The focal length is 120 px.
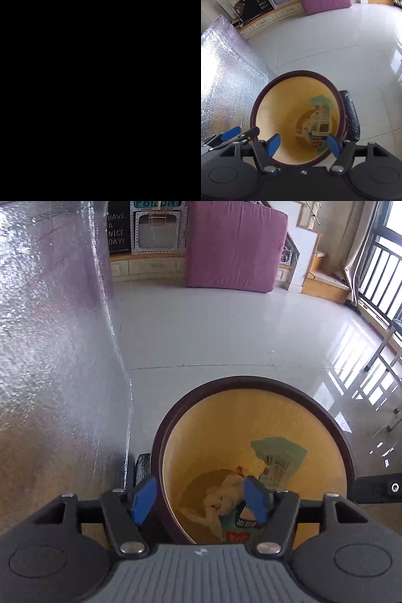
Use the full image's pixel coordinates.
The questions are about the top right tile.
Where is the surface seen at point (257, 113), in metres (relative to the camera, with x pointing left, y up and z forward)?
(0.129, -0.038, 0.316)

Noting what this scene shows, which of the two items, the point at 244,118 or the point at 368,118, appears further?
the point at 368,118

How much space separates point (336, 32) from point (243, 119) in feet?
3.909

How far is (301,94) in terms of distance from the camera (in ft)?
1.244

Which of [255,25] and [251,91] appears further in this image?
[255,25]

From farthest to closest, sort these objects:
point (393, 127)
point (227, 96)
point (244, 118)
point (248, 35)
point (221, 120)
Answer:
1. point (248, 35)
2. point (393, 127)
3. point (244, 118)
4. point (227, 96)
5. point (221, 120)

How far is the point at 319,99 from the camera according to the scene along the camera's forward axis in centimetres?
35.0

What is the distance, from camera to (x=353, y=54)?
0.871 m

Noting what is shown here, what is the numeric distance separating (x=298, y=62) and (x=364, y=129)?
30.76 inches

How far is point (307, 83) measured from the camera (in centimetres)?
32.2

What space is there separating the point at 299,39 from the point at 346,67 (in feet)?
2.133

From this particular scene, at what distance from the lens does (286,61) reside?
42.60 inches

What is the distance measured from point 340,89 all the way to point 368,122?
0.304 meters

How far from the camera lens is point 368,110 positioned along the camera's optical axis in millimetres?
671

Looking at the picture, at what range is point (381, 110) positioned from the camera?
635 mm

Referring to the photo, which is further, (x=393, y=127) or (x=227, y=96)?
(x=393, y=127)

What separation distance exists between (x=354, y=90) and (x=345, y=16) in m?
1.128

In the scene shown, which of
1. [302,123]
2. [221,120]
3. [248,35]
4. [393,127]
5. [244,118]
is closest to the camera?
[221,120]

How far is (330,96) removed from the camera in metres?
0.287

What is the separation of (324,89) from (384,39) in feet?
3.690

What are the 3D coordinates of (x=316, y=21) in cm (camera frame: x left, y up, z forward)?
(-18.4, 103.4, 123.8)

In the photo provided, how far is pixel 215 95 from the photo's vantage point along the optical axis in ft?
0.904

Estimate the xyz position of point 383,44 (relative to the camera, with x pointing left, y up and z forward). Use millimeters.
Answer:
(-781, 556, 809)
